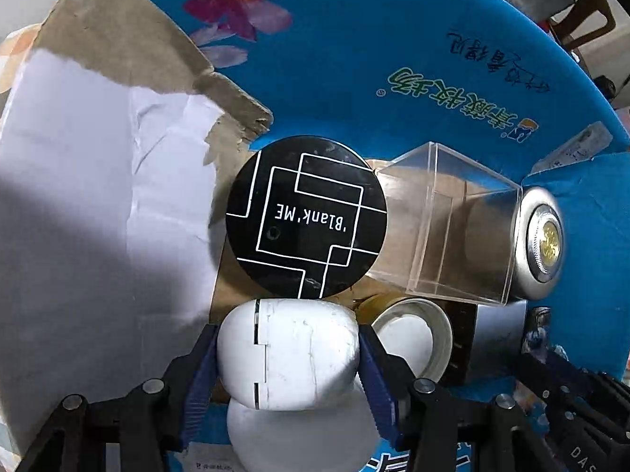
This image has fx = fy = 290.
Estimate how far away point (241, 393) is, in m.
0.09
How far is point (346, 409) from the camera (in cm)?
9.9
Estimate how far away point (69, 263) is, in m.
0.07
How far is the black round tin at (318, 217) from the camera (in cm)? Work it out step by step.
True span ≈ 7.5 cm
Edge pixels: (225, 217), (387, 217)
Apparent span = 387 - 225 = 162 px
Distance from the camera = focal length × true span / apparent span = 290 × 7.5 / 162 = 13.4 cm
